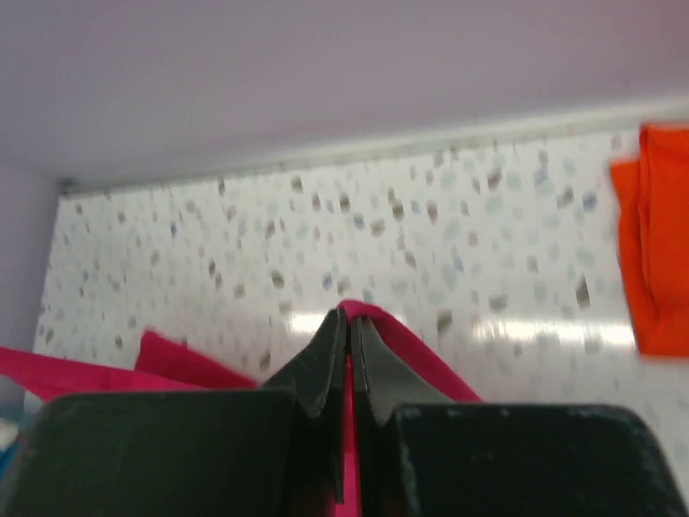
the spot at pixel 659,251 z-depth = 0.35 m
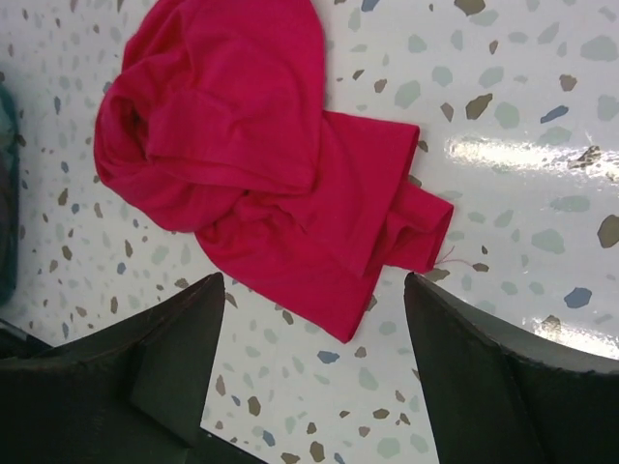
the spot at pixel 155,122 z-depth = 0.30 m
